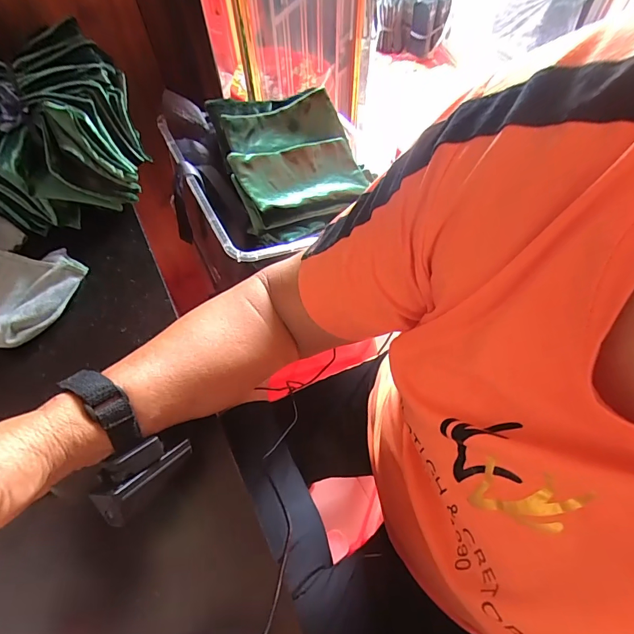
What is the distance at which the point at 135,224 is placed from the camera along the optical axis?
458 mm

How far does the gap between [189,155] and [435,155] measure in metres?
0.43

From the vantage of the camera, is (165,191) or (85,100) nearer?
(85,100)

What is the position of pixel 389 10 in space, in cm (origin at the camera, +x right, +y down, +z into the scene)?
(31.0, -131.3, 185.9)

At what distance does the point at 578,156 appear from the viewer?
0.18 meters

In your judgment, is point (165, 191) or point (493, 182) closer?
point (493, 182)

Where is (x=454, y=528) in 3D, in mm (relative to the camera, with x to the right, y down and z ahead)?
(95, 147, 267)

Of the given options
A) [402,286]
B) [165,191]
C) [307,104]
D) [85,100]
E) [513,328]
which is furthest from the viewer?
[165,191]

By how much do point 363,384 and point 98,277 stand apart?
34.2cm

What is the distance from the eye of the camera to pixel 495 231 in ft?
0.67

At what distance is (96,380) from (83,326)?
0.505ft

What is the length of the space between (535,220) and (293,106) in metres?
0.48

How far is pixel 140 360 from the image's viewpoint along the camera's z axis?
0.29 meters

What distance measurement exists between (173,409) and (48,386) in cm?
15.6

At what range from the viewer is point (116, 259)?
43.1 centimetres

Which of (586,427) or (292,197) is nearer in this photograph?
(586,427)

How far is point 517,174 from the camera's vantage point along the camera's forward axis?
194 millimetres

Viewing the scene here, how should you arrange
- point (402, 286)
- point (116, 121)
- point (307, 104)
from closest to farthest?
point (402, 286), point (116, 121), point (307, 104)

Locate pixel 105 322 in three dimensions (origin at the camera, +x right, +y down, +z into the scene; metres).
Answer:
(-0.211, 0.006, 0.392)

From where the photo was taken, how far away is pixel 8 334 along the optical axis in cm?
36.4

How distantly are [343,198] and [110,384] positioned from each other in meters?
0.35

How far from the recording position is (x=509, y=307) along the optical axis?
212 mm

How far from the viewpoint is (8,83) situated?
1.324ft
